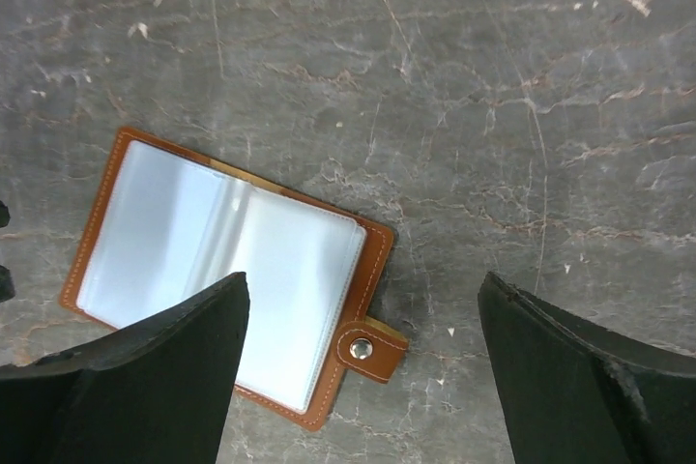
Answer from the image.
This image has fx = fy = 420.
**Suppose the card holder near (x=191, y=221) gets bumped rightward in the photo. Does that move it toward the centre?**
yes

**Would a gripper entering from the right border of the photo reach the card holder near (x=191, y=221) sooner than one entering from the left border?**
no

